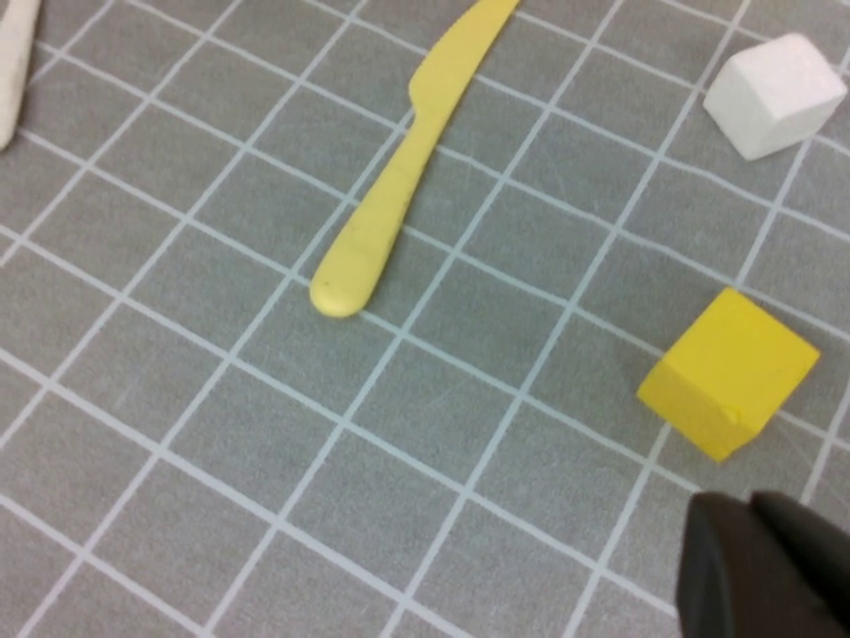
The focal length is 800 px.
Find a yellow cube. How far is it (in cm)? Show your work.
Pixel: (733, 368)
Opposite edges: (681, 431), (773, 318)
Apparent size = √((773 - 681)² + (431 - 318)²) = 146 px
Actual size ≈ 4.5 cm
Distance from the camera = focal length · actual size / apparent size = 800 · 4.5 / 146 = 24.7 cm
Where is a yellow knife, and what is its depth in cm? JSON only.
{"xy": [349, 271], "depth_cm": 28.2}
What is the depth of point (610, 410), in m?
0.270
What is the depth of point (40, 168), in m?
0.309
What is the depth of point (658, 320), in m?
0.283
